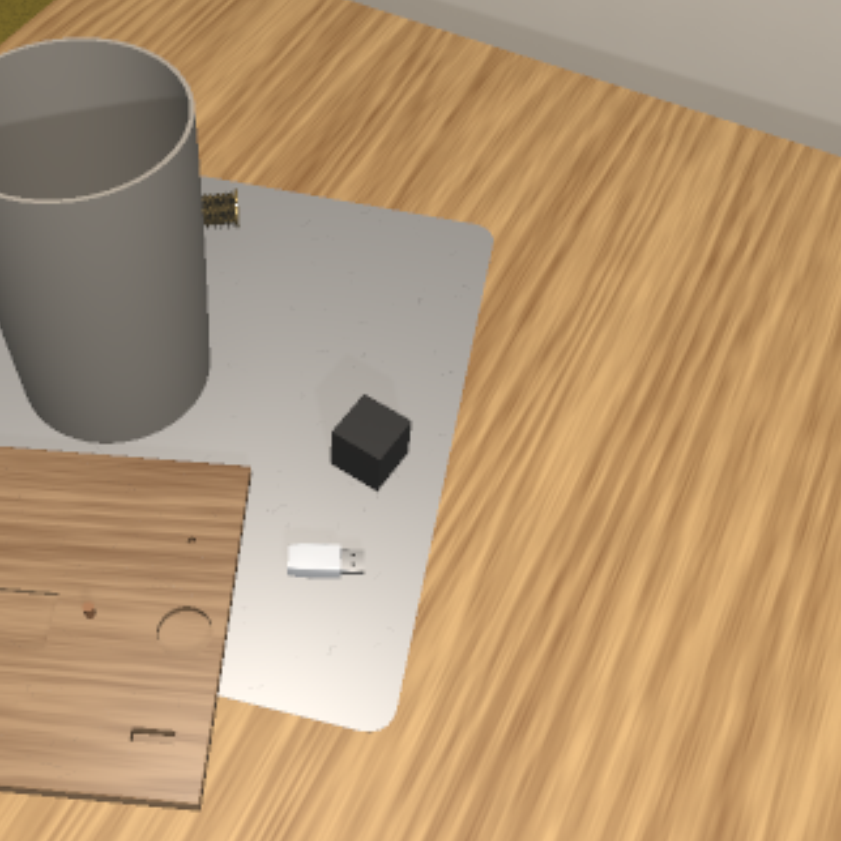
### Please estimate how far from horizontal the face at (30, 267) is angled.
About 89 degrees.

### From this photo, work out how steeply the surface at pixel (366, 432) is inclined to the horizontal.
About 1 degree.

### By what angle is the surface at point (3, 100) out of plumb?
About 1 degree.

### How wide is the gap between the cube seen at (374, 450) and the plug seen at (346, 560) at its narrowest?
About 3.9 centimeters.

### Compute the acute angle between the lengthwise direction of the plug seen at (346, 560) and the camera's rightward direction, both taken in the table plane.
About 2 degrees.

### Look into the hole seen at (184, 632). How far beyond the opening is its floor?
About 0.5 centimeters.

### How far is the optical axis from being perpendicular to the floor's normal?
About 54 degrees.

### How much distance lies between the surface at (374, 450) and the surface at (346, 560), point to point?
About 5.8 centimeters.

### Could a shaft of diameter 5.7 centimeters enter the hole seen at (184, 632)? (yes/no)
No.

